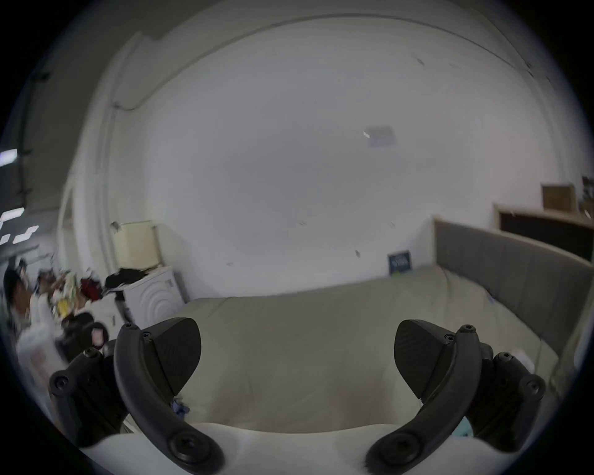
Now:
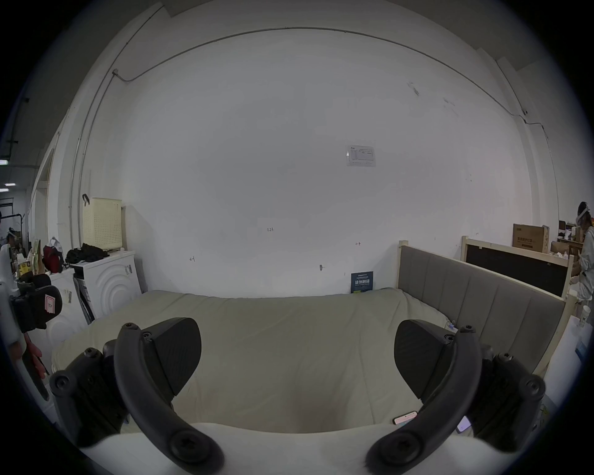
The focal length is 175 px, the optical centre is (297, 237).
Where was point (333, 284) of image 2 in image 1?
[371, 268]
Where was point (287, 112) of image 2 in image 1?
[294, 104]
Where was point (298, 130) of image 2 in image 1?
[309, 120]
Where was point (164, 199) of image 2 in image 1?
[192, 212]
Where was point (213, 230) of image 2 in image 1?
[245, 232]
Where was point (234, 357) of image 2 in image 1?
[282, 353]
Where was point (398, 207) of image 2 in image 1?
[424, 181]
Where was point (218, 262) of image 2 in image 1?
[255, 262]
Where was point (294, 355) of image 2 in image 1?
[340, 344]
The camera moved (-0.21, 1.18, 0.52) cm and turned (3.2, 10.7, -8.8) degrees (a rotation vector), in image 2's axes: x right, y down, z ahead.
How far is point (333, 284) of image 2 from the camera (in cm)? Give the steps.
Same point in image 1: (371, 268)
Lens distortion: small
Without the rotation = (371, 268) rotated by (-3.2, -10.7, 8.8) degrees = (330, 284)
Disparity in x = 330 - 333 = -3 px, too small to triangulate
Depth ≈ 121.5 cm
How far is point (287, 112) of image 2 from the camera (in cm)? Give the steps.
Same point in image 1: (294, 104)
Lens distortion: too large to triangulate
Depth ≈ 107.6 cm
